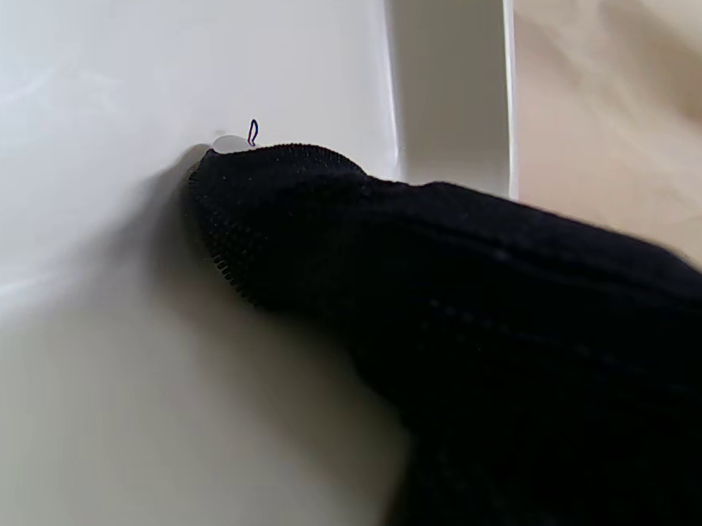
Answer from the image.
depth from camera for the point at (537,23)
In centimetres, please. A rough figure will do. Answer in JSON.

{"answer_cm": 55}

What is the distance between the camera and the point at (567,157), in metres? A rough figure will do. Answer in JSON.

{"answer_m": 0.57}

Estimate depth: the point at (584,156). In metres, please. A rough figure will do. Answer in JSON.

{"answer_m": 0.58}

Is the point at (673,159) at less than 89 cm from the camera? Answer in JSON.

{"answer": true}

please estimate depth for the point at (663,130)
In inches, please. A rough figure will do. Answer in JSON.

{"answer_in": 23}

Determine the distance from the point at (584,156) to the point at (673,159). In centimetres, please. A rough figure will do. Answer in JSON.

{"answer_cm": 12}

